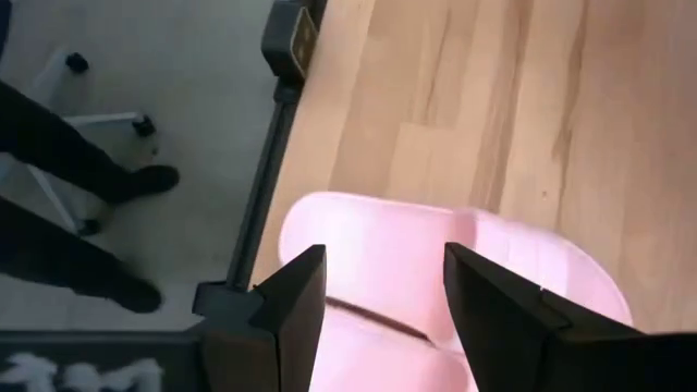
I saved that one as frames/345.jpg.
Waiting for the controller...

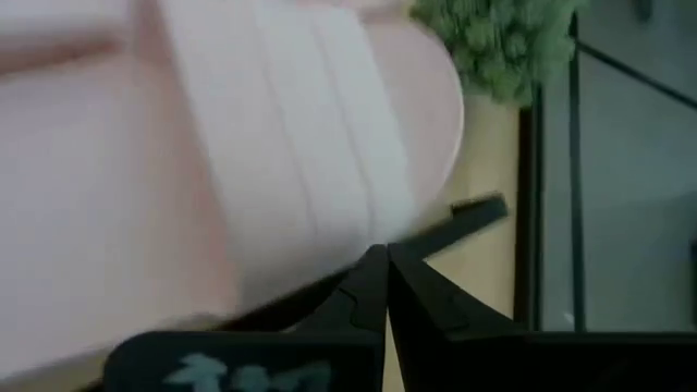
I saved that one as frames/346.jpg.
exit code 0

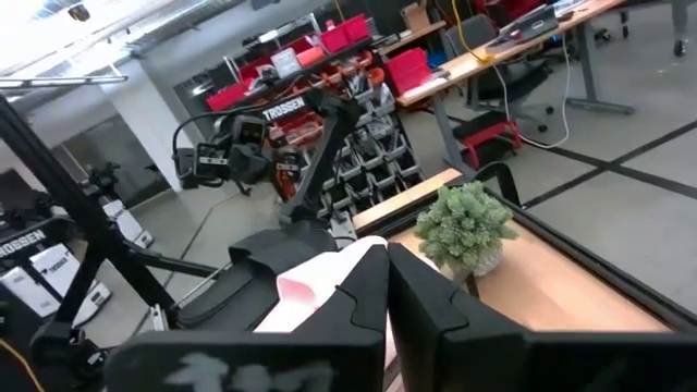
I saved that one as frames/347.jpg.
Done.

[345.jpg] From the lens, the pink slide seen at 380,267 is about 0.25 metres away.
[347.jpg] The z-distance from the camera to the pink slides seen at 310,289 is 0.36 metres.
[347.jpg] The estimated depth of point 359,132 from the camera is 2.37 metres.
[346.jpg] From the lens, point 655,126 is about 1.97 metres away.
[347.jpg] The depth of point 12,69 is 3.85 metres.
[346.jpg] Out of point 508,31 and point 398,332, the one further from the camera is point 508,31.
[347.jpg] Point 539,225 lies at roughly 0.57 metres from the camera.
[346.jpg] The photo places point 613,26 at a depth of 2.06 metres.
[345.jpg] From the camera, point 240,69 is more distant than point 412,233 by 0.98 metres.
